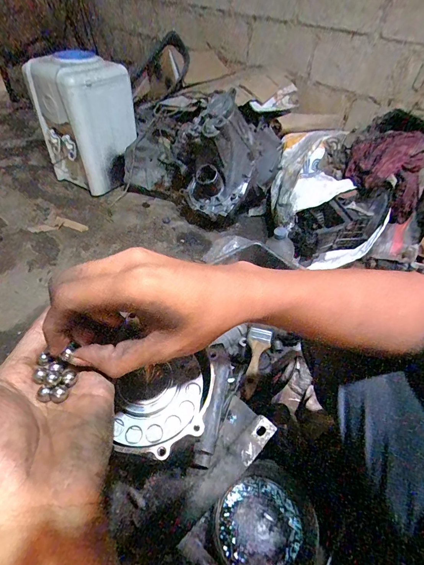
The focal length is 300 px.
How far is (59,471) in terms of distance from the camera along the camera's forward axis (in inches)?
5.76

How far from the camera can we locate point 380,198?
103.7cm

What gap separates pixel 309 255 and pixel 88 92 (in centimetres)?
102.3

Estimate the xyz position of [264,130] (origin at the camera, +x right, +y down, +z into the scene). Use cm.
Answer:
(21.9, -63.3, 126.5)

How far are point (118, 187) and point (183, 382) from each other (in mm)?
1280

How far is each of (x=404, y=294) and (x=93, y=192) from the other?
137.3 centimetres

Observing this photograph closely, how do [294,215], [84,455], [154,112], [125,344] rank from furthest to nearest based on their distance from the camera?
1. [154,112]
2. [294,215]
3. [125,344]
4. [84,455]

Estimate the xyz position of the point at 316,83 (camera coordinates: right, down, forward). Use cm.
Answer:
(47.8, -91.1, 139.0)

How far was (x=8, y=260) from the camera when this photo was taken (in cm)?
109.5

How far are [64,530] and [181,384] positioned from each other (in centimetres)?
15.1

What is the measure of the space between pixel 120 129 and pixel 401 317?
1363 millimetres

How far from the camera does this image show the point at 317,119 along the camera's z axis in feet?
4.585

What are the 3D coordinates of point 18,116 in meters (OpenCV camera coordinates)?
(-1.224, -1.056, 1.930)

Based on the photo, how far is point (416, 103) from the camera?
1258 mm

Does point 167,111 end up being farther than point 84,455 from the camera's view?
Yes

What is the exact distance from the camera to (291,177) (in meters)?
1.124

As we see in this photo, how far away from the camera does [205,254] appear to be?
1179 mm

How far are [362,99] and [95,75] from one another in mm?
1123

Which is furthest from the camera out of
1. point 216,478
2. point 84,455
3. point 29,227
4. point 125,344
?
point 29,227

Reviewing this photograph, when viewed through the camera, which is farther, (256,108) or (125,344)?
(256,108)

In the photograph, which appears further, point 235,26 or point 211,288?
point 235,26

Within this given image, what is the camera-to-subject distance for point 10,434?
0.472ft

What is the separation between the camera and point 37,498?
0.136m
